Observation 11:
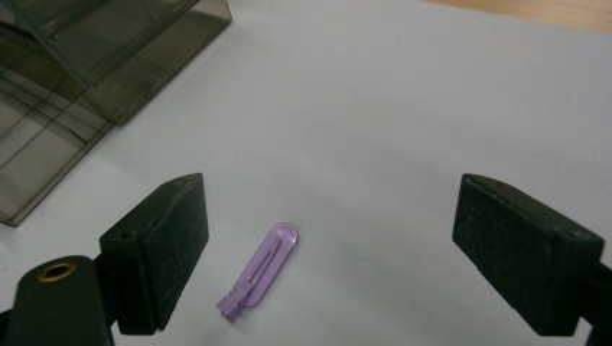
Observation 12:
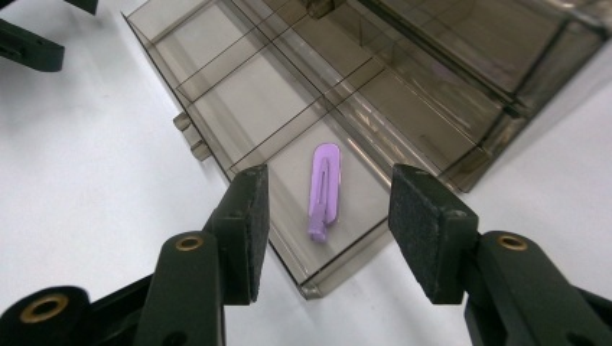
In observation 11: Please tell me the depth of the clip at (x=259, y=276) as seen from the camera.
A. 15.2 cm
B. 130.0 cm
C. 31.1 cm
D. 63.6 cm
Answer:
A
